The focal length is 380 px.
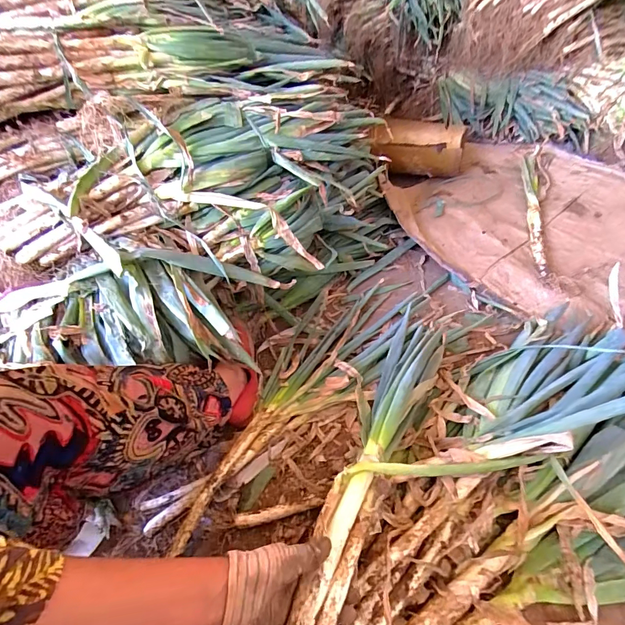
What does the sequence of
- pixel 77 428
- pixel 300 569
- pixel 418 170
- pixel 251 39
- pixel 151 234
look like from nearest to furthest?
pixel 300 569, pixel 77 428, pixel 151 234, pixel 251 39, pixel 418 170

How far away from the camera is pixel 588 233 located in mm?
1117

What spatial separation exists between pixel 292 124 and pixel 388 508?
2.496ft

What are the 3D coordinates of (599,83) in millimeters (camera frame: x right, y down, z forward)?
(1045, -832, 1378)

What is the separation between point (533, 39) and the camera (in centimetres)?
142.0

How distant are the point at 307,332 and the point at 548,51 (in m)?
1.50

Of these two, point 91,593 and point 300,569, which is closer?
point 91,593

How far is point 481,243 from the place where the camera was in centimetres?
108.6

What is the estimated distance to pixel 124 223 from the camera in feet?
2.48

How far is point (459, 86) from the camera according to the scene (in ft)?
5.44

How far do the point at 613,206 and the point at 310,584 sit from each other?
53.83 inches

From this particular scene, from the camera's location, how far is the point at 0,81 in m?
0.72

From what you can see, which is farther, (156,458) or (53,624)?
(156,458)

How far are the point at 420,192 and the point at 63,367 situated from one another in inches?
47.55

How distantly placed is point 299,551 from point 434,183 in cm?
126.9

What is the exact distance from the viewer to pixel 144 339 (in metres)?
0.66

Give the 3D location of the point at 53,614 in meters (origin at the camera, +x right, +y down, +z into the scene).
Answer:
(-0.215, 0.250, 0.320)

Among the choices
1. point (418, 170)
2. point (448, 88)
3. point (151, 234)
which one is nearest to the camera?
point (151, 234)

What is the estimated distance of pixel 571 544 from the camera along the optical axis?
0.55 m

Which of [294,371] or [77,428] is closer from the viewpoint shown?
[77,428]

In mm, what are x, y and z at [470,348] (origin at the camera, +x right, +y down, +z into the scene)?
(350, 79, 848)

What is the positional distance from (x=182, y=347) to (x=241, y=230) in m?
0.26

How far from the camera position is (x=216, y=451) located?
740 millimetres
